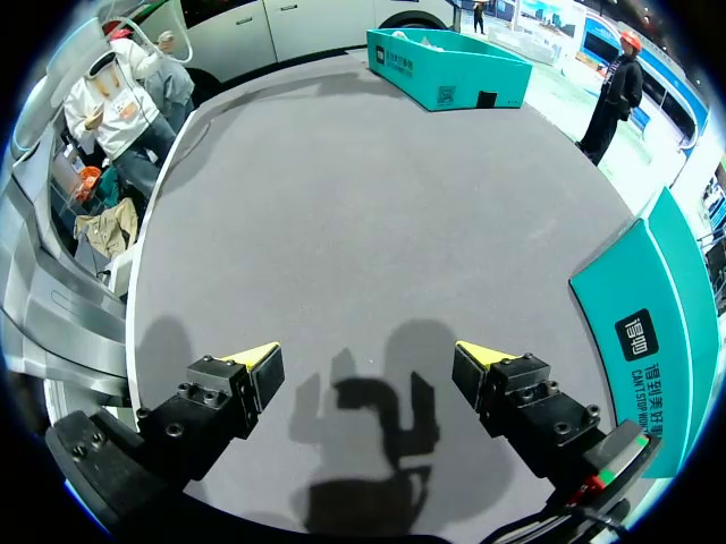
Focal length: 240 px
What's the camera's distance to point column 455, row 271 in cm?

24.9 centimeters

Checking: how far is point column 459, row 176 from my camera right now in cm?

31.7 centimeters

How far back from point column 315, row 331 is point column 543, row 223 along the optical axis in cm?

4.3 centimeters

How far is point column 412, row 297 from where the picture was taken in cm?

23.8 centimeters

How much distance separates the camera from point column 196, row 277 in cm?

26.5 centimeters

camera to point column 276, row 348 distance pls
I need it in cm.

10.1 centimeters

